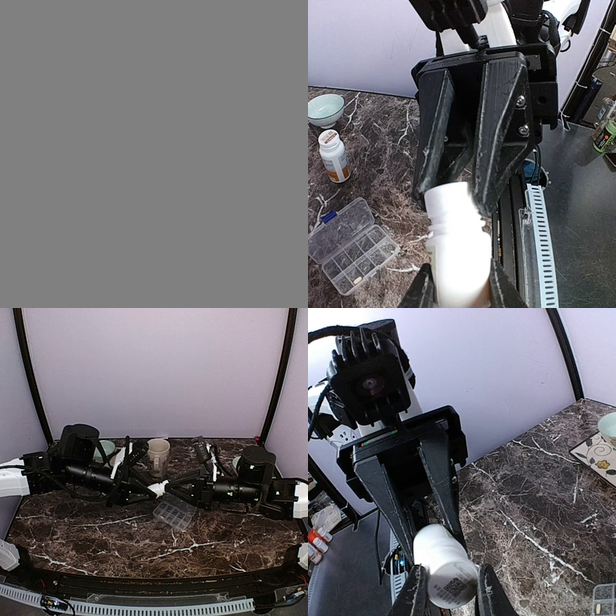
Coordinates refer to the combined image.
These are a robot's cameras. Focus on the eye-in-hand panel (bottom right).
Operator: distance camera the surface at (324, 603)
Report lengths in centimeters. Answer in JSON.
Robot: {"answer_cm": 45.4}
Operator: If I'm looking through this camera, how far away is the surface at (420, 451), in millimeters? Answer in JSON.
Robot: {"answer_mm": 142}
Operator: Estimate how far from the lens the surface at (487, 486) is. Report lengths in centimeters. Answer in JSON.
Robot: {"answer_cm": 60.3}
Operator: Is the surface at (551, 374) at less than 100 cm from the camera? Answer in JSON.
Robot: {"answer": true}
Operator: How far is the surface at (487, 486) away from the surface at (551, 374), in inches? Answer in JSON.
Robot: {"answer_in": 20.0}
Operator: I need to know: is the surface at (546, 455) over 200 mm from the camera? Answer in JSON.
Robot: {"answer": true}
